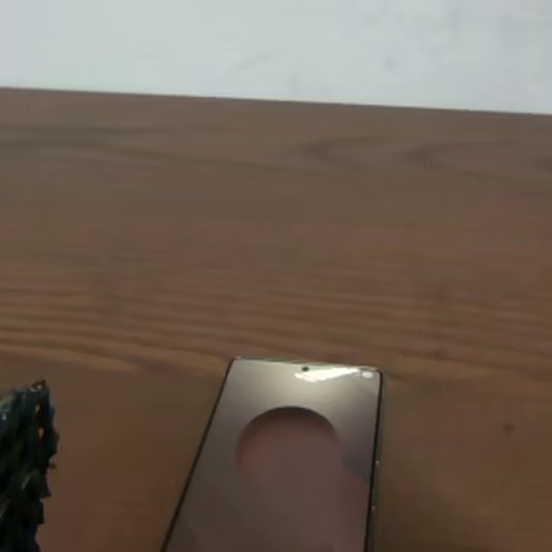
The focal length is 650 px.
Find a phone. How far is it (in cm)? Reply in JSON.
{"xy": [277, 499], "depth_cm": 25.5}
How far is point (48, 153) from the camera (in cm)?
50.2
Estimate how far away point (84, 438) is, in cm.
28.3
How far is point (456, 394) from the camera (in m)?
0.31
